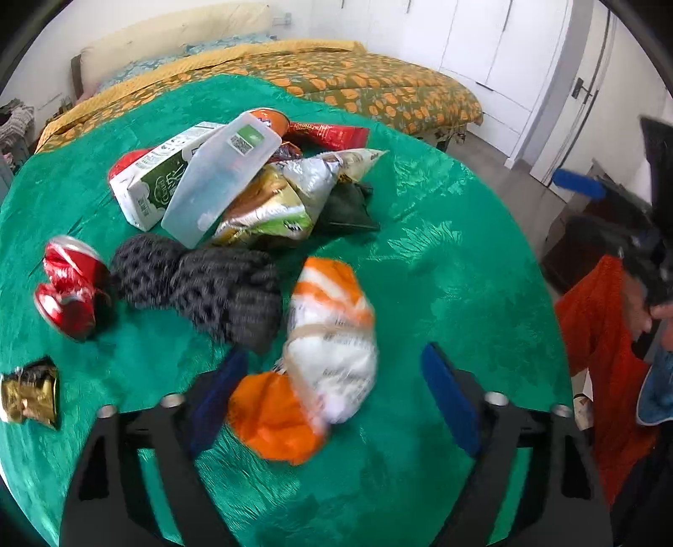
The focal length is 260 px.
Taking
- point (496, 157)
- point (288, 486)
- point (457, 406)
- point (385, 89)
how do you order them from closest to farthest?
point (457, 406), point (288, 486), point (385, 89), point (496, 157)

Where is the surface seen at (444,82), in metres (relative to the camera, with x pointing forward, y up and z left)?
(0.837, 0.919, -0.504)

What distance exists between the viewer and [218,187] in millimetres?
126

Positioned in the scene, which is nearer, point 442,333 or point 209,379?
point 209,379

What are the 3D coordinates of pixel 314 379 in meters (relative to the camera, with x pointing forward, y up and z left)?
(0.098, -0.039, 0.008)

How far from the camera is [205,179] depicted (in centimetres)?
12.1

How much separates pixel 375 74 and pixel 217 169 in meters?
0.851

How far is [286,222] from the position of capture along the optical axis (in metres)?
0.131

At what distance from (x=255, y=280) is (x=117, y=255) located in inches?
3.86

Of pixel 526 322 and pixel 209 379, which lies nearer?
pixel 209 379

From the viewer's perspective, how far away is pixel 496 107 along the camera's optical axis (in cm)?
127.4

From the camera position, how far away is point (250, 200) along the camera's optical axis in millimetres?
140

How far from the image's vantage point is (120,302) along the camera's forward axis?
0.446ft

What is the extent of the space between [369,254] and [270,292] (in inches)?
3.53

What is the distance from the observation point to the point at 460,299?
168mm

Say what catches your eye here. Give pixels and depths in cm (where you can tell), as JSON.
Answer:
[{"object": "red packet", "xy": [332, 135], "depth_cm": 24.7}, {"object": "crushed red can", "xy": [69, 287]}, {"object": "green-and-white carton", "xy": [159, 179], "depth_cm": 16.1}, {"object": "clear plastic box", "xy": [218, 177]}, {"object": "gold wrapper", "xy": [28, 394]}, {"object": "dark green packet", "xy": [349, 205], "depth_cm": 18.8}]

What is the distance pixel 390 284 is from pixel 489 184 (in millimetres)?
1493

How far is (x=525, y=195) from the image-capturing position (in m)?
1.281
